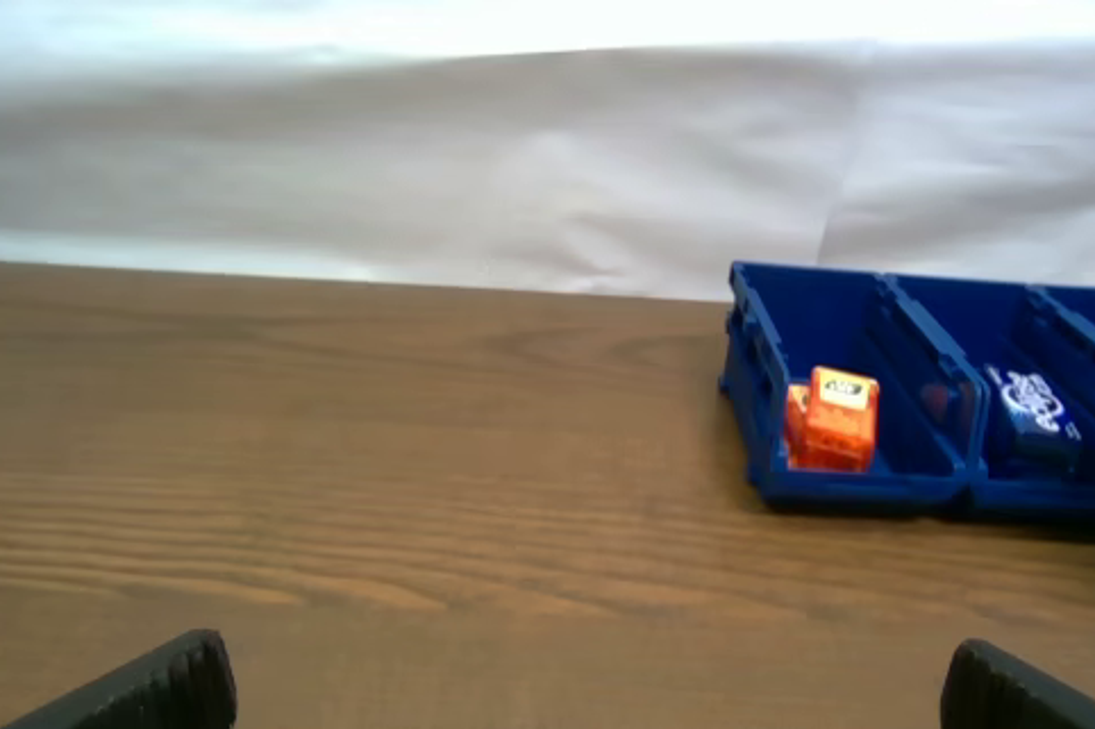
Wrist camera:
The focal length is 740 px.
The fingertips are 0.170 meters off the table.
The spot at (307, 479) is 0.000 meters above the table.
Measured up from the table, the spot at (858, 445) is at 0.040 meters.
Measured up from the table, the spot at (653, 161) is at 0.116 meters.
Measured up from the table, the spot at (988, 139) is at 0.151 meters.
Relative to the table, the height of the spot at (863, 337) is 0.047 meters.
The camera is 0.252 meters above the table.
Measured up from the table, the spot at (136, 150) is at 0.096 meters.
